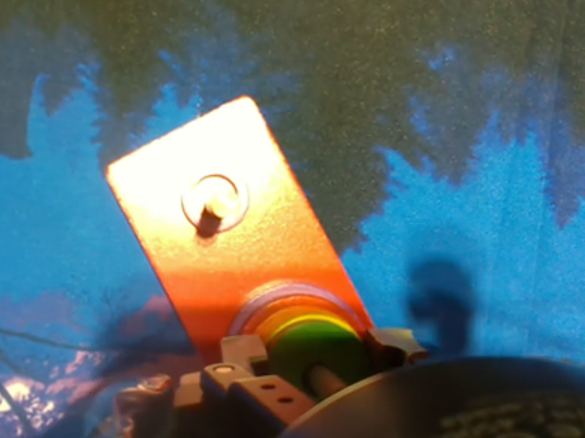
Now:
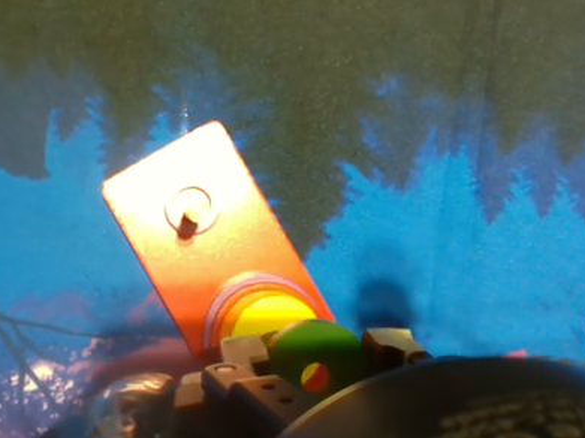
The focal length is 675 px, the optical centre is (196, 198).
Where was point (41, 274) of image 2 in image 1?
[19, 272]
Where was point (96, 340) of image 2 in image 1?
[82, 353]
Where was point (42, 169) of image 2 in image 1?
[24, 147]
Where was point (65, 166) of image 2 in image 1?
[51, 144]
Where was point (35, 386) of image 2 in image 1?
[7, 406]
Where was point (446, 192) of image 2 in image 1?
[509, 187]
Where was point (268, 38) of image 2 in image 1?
out of view
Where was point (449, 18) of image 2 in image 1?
out of view
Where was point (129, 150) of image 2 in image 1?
[128, 126]
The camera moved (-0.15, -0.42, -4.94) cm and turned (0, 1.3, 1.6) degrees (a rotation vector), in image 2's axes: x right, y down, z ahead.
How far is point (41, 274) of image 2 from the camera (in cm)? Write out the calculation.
Same point in image 1: (19, 272)
Lens distortion: small
Corrected for the turn = (19, 272) rotated by (0, -1.3, -1.6) degrees = (5, 278)
Parallax in x = 5 - 41 = -36 px
Pixels from centre = 5 - 196 = -191 px
Depth = (focal length * move right - pixels from centre * move ahead) / parallax = (675 * (-0.15) - (-191) * (-4.94)) / (-36) = (-101.25 - 943.54) / (-36) = -1044.79 / (-36) = 29.0 cm
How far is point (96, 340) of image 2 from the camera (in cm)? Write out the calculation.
Same point in image 1: (82, 353)
Lens distortion: small
Corrected for the turn = (82, 353) rotated by (0, -1.3, -1.6) degrees = (71, 357)
Parallax in x = 71 - 96 = -25 px
Pixels from centre = 71 - 196 = -125 px
Depth = (focal length * move right - pixels from centre * move ahead) / parallax = (675 * (-0.15) - (-125) * (-4.94)) / (-25) = (-101.25 - 617.5) / (-25) = -718.75 / (-25) = 28.8 cm
